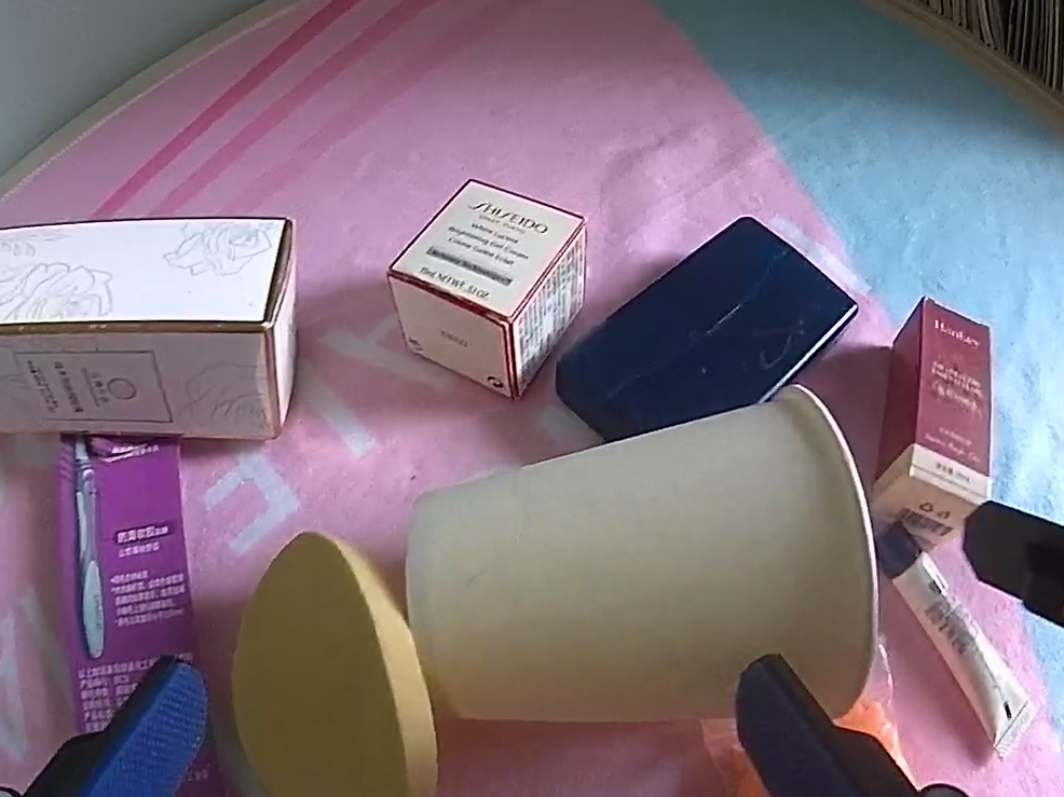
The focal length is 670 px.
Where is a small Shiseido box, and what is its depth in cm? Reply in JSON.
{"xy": [491, 282], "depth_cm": 16.7}
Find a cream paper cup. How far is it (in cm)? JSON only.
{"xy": [642, 573], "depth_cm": 11.6}
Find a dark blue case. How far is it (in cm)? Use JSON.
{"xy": [707, 335], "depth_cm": 17.9}
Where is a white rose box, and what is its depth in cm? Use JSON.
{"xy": [113, 346], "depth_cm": 15.4}
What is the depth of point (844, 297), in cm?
18.0
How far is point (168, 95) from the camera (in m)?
0.302
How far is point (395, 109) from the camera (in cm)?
26.4
